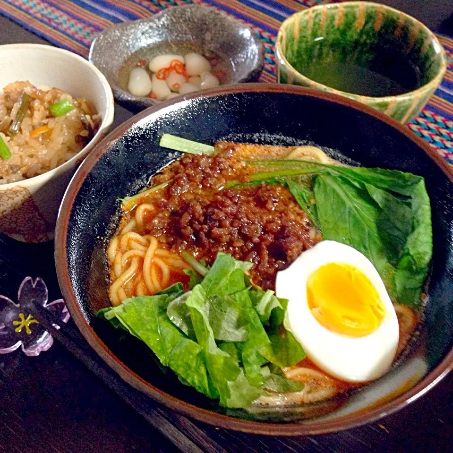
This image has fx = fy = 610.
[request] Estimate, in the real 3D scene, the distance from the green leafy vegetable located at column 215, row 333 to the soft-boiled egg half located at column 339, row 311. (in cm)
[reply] 5.4 cm
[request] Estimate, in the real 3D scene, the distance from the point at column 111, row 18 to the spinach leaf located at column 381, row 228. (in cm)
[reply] 22.2 cm
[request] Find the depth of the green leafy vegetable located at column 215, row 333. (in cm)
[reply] 22.5 cm
